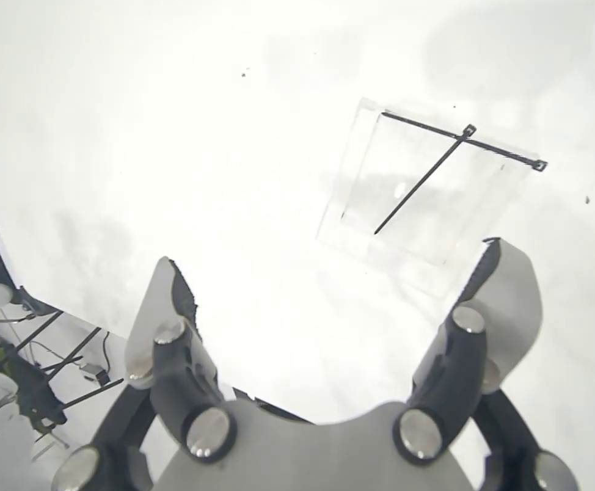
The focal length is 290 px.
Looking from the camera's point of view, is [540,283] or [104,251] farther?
[104,251]

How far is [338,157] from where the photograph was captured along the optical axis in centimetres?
20.4

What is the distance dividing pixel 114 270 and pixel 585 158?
1.656 feet

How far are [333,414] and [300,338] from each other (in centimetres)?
10.4

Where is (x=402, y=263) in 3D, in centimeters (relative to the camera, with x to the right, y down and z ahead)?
(8.5, 1.4, 20.9)

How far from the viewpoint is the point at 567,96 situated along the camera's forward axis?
0.131 m

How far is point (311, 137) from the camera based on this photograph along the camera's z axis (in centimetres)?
20.8

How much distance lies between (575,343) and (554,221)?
0.289 feet

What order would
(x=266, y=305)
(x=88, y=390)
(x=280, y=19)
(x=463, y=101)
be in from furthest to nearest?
1. (x=88, y=390)
2. (x=266, y=305)
3. (x=280, y=19)
4. (x=463, y=101)

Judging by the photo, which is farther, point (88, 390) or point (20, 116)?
point (88, 390)

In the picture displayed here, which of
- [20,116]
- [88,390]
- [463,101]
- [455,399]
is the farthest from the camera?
[88,390]

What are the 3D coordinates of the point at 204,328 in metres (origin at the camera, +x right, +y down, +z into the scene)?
(-0.115, 0.106, 0.364)

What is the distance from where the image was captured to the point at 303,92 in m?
0.198

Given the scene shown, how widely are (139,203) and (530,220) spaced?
373 millimetres

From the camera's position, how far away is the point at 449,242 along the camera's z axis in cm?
18.6

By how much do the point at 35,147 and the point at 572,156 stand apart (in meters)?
0.558

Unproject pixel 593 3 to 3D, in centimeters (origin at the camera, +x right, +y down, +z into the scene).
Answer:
(14.1, -11.6, 11.6)

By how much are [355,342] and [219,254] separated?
0.548 feet

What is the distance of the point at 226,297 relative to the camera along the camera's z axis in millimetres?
323

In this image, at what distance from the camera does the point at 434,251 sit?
19.4cm

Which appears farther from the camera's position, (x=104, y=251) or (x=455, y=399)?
(x=104, y=251)

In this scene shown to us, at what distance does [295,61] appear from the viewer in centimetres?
19.3

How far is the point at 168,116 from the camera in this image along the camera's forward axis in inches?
10.52
